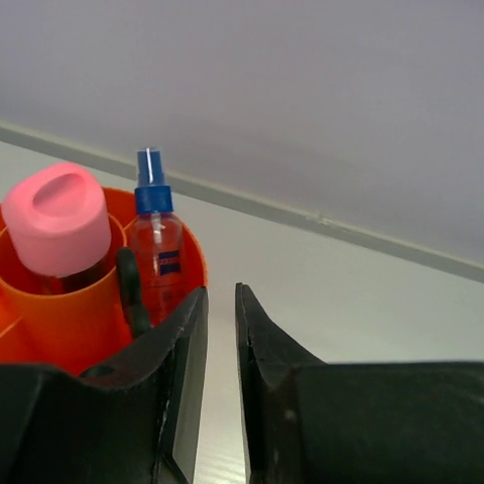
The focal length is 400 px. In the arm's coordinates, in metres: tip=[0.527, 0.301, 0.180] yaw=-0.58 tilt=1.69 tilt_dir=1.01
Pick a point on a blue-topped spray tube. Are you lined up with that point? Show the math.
Blue-topped spray tube: pixel (155, 237)
Where the gripper would land if lowered vertically: (200, 443)
Error right in the picture ≈ -0.035 m
Error up in the picture ≈ 0.072 m
Picture right, in the arm's axes = (cos(yaw), sin(yaw)) = (cos(-0.58), sin(-0.58)) = (0.836, -0.548)
Picture up, in the arm's axes = (-sin(yaw), cos(yaw)) = (0.548, 0.836)
Move = error right · picture right + error up · picture up = -0.035 · (0.836, -0.548) + 0.072 · (0.548, 0.836) = (0.010, 0.079) m
New position = tip + move = (0.527, 0.301) + (0.010, 0.079) = (0.537, 0.380) m
Distance to move = √(0.010² + 0.079²) = 0.080 m
Lined up (within 0.02 m)? 0.080 ≥ 0.02, so no
